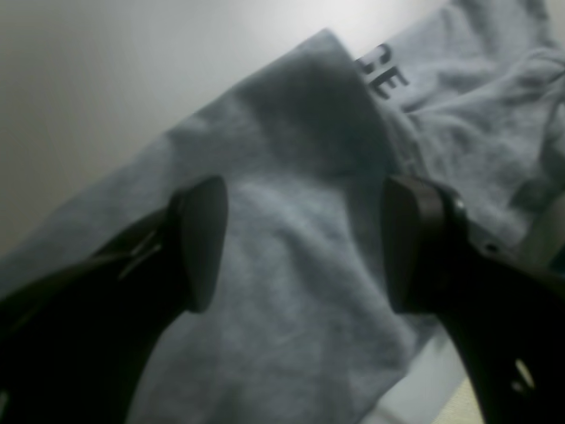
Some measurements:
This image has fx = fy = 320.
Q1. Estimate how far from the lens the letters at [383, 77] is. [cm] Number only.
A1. 24.6

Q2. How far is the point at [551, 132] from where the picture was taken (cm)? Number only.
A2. 26.6

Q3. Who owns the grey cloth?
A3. I can't tell from the photo who owns it.

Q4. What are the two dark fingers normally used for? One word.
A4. Gripping

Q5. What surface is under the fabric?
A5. It lies on a plain, pale, smooth surface.

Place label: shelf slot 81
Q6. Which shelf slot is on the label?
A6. Slot 81

